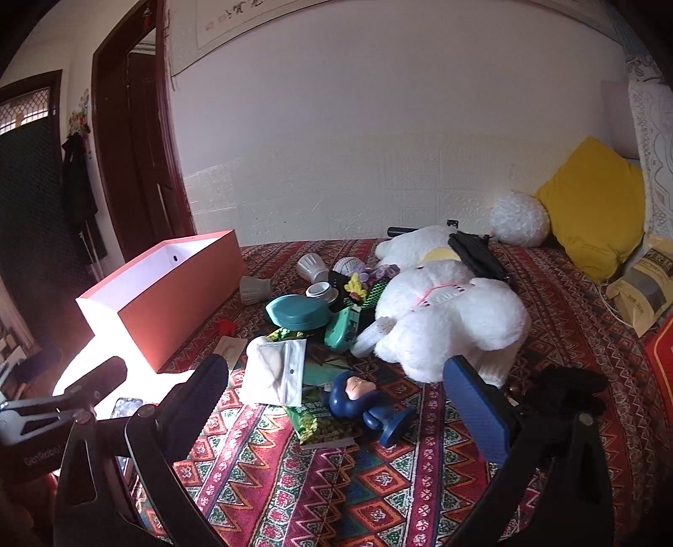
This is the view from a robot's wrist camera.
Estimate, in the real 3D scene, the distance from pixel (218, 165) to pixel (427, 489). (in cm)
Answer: Approximately 102.5 cm.
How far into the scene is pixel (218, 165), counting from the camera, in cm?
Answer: Pixel (218, 165) sits about 81.6 cm away.
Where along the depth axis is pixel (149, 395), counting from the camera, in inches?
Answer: 11.3 in or so.
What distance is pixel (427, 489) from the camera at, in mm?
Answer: Close to 163 mm.
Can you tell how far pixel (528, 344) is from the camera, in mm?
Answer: Somewhere near 297 mm.
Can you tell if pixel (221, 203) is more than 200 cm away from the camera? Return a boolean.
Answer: false
